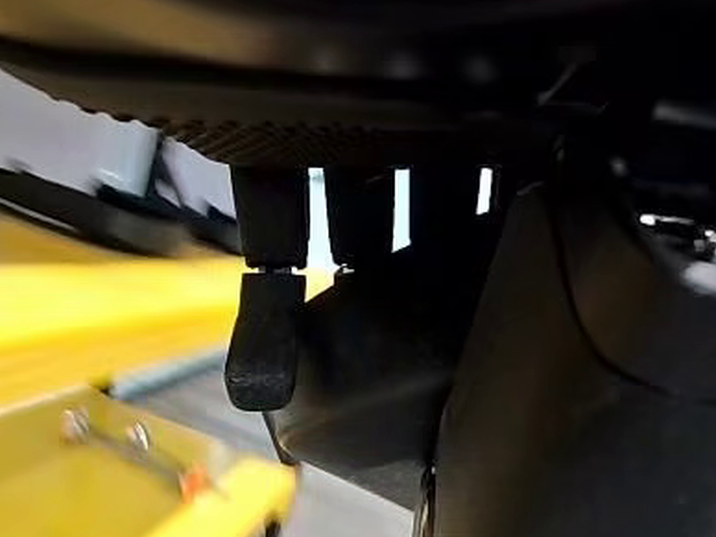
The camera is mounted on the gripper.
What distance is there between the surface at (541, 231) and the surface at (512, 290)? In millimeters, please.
9mm.
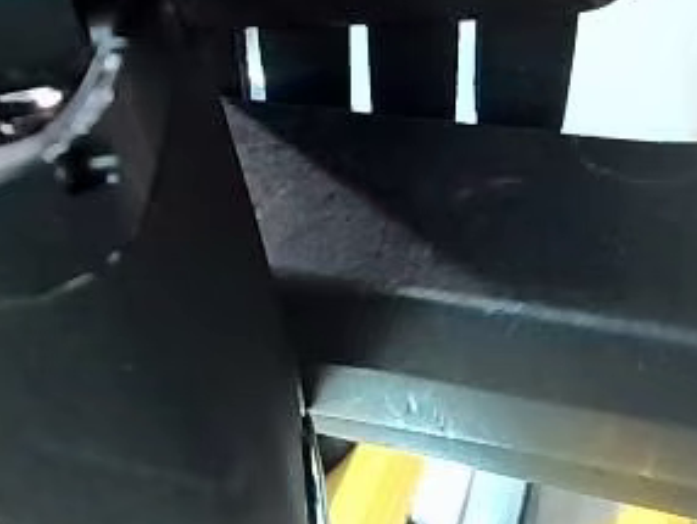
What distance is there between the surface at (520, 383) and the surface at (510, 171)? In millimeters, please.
26mm.
